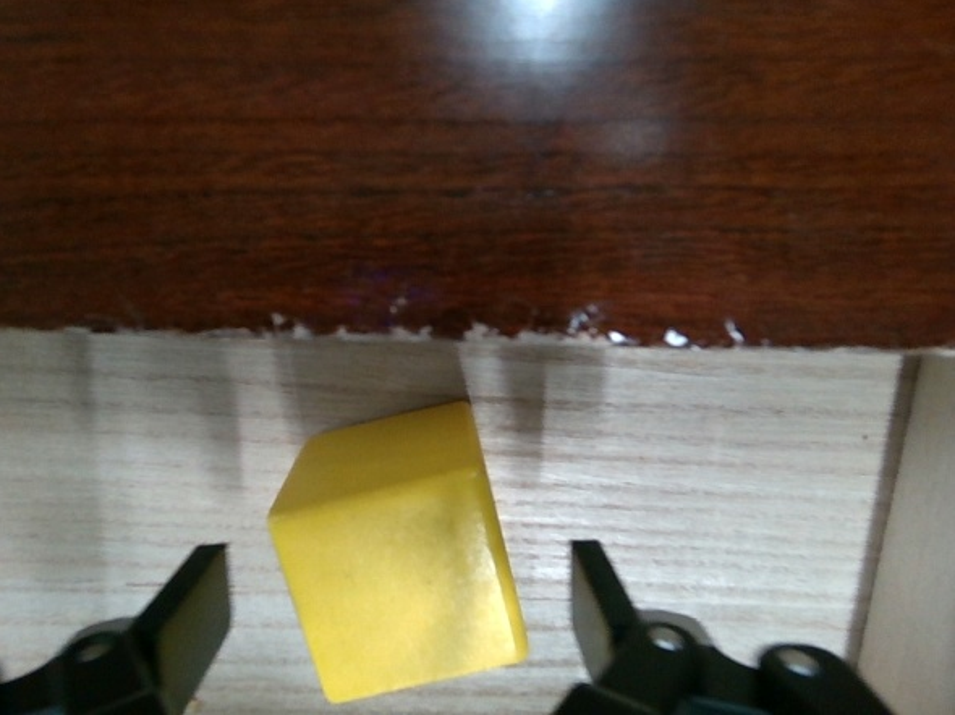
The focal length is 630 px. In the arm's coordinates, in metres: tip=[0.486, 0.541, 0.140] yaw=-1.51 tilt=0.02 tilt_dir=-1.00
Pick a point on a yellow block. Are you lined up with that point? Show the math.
Yellow block: at (398, 547)
Going straight down, the gripper lands at: (399, 557)
Error right in the image: about 0.001 m
Error up in the image: about 0.016 m
Image right, in the arm's axes = (cos(yaw), sin(yaw)) = (cos(-1.51), sin(-1.51)) = (0.061, -0.998)
Image up, in the arm's axes = (-sin(yaw), cos(yaw)) = (0.998, 0.061)
Move = error right * image right + error up * image up = 0.001 * (0.061, -0.998) + 0.016 * (0.998, 0.061) = (0.016, 0.000) m
Target = tip + move = (0.486, 0.541) + (0.016, 0.000) = (0.502, 0.541) m
Length of the move = sqrt(0.016^2 + 0.000^2) = 0.016 m
Lined up (within 0.02 m)? 0.016 < 0.02, so yes
